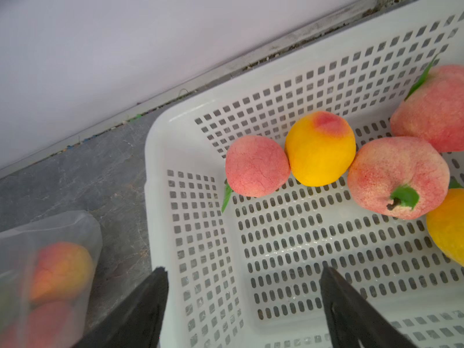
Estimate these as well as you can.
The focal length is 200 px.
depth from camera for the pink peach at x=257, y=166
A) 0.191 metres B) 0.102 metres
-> A) 0.191 metres
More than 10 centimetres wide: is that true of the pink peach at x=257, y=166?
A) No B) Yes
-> A) No
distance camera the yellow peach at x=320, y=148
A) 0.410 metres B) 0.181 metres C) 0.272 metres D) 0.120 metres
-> B) 0.181 metres
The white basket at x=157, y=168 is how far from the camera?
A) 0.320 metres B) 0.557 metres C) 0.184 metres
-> C) 0.184 metres
